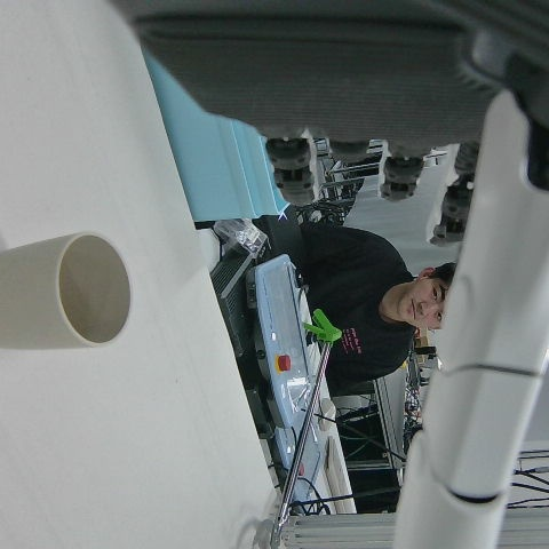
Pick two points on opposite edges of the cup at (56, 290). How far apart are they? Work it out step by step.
Physical size ≈ 7.1 cm
Edges: (56, 238), (56, 348)
Size in pixels = 348 - 238 = 110 px
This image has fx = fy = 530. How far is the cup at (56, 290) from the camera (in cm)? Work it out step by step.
Distance from the camera = focal length * physical size / size in pixels = 530 * 7.1 / 110 = 34.2 cm
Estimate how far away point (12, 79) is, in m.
0.439
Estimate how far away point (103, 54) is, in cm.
56.9
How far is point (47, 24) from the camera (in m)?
0.489
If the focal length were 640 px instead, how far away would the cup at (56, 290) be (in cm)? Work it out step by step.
Distance from the camera = focal length * physical size / size in pixels = 640 * 7.1 / 110 = 41.3 cm
